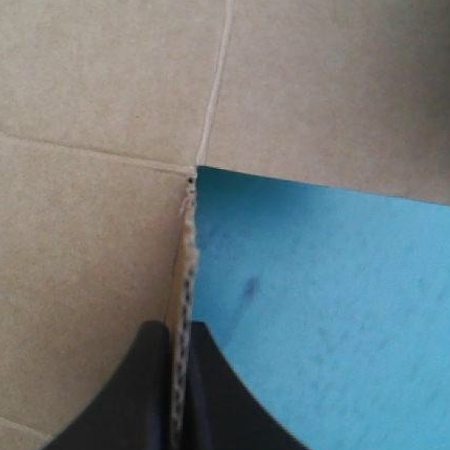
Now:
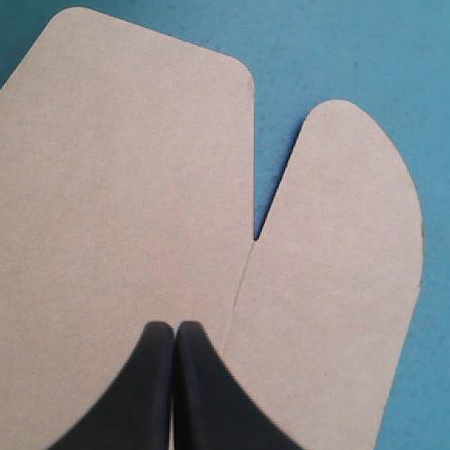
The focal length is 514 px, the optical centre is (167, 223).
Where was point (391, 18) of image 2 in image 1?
out of view
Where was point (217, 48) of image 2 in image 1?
out of view
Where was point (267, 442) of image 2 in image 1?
on the gripper
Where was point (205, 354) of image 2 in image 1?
on the gripper
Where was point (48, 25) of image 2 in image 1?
out of view
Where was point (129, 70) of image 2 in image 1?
out of view
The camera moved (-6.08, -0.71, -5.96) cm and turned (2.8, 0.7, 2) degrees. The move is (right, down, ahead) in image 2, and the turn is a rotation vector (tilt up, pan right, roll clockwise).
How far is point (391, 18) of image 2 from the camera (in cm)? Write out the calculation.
Same point in image 1: out of view, so can't triangulate
Depth: about 31.8 cm
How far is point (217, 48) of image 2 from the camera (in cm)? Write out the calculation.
Same point in image 1: out of view, so can't triangulate
Depth: about 31.5 cm
